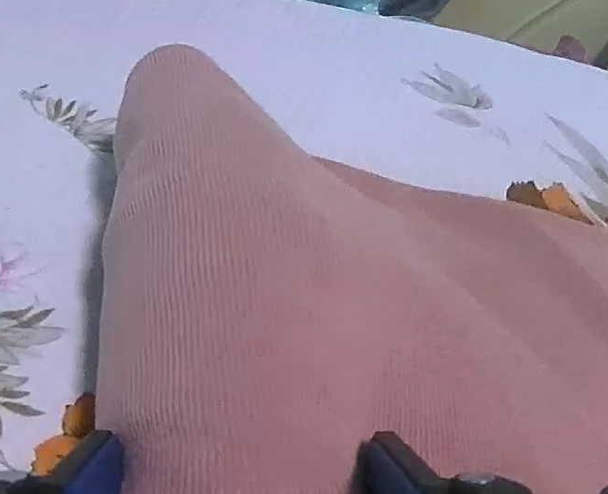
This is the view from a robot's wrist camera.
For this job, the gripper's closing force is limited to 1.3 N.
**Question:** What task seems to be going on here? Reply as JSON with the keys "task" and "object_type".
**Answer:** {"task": "handling or arranging fabric", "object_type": "cloth or garment"}

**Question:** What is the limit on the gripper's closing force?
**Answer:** The gripper's closing force is limited to 1.3 N.

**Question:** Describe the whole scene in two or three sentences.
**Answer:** A large piece of dusty pink ribbed fabric lies across a pale, flower-printed cloth, filling much of the view. Dark gripper tips show along the bottom edge. Part of something yellowish-green is visible at the top right.

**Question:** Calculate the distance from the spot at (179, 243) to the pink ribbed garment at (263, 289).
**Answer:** 2.6 cm

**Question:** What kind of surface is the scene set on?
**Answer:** A pale cloth with a floral print

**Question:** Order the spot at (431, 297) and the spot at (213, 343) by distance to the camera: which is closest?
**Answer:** the spot at (213, 343)

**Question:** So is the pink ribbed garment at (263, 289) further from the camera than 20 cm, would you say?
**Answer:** no

